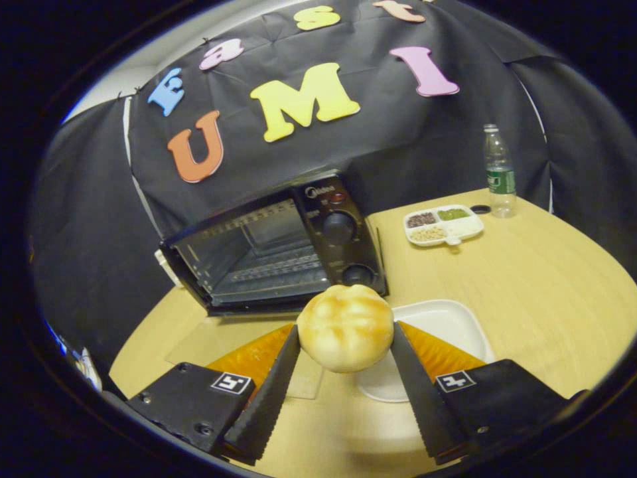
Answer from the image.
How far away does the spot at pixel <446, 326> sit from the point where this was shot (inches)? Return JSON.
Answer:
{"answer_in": 7.7}
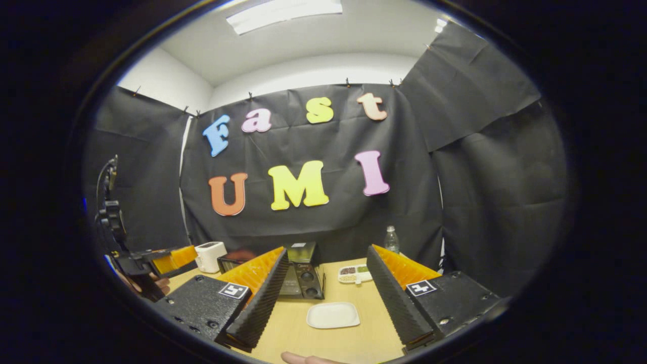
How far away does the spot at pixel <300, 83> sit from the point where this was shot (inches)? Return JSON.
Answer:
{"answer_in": 49.6}
